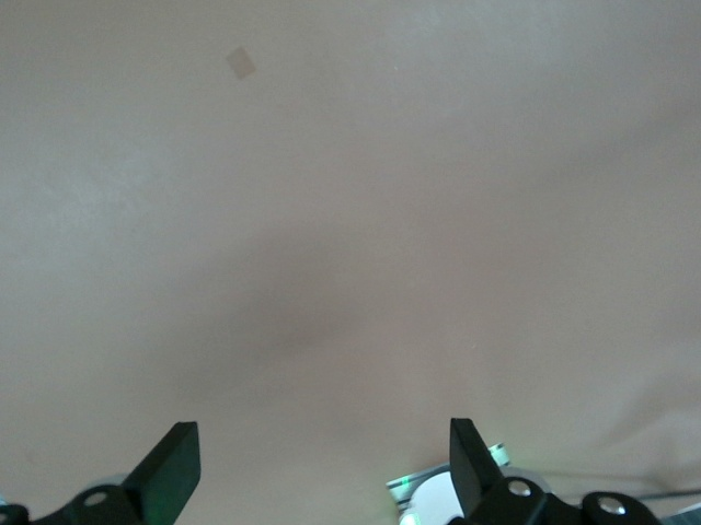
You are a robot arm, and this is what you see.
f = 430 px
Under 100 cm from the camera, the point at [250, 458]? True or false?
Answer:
True.
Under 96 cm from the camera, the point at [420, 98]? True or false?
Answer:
True.
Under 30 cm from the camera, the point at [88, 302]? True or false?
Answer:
False.
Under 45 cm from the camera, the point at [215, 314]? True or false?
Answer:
False.
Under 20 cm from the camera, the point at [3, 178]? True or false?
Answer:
False.
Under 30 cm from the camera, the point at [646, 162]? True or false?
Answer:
False.
